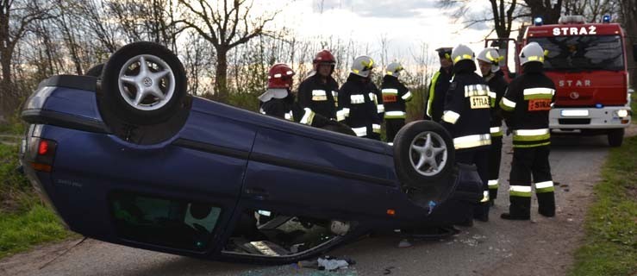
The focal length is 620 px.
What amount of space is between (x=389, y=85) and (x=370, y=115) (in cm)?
216

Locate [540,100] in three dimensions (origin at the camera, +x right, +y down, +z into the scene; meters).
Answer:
(2.23, -0.38, 6.23)

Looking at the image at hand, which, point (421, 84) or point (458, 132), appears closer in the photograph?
point (458, 132)

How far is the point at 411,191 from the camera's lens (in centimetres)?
486

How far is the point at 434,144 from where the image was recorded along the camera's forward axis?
480 centimetres

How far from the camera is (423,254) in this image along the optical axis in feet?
16.1

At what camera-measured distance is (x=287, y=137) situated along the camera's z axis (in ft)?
13.8

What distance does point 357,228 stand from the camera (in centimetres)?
460

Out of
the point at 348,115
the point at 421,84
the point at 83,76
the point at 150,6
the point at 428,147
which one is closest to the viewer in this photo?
the point at 83,76

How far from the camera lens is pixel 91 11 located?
10.1 metres

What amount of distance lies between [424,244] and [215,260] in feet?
6.10

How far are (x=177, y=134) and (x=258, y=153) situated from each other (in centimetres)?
56

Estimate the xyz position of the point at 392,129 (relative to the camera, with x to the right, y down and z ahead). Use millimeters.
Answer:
(1194, -132, 9961)

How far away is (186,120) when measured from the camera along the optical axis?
385 cm

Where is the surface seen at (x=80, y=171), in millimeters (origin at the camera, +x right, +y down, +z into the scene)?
(-1370, 191, 3562)

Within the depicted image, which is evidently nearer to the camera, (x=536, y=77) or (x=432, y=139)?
(x=432, y=139)

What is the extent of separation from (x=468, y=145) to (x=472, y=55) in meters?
0.86

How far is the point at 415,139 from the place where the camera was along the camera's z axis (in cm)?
466

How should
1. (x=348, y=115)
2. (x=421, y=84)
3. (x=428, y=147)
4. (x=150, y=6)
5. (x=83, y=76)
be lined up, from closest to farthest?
(x=83, y=76) < (x=428, y=147) < (x=348, y=115) < (x=150, y=6) < (x=421, y=84)

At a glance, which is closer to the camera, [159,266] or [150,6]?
[159,266]

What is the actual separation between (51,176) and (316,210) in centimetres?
173

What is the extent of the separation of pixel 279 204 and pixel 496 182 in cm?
362

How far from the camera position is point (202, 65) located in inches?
452
